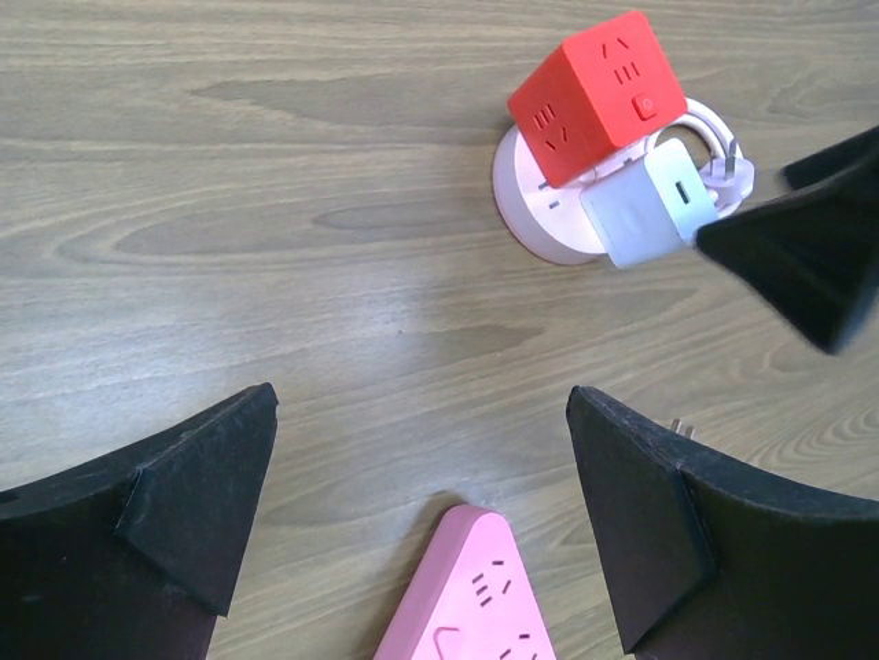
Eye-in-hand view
[request] To get the cube near (598, 98) out of the picture by the longest sideways route, do I slide it right or left?
Options: right | left
[reply] left
[request] If the white plug were pushed sideways toward the image's nearest edge, would it go left or right?
Options: left | right
[reply] right
[request] If this image were a map with north pointing up, which of the white plug or the cube near (598, 98) would lie further north?
Options: the cube | the white plug
[reply] the cube
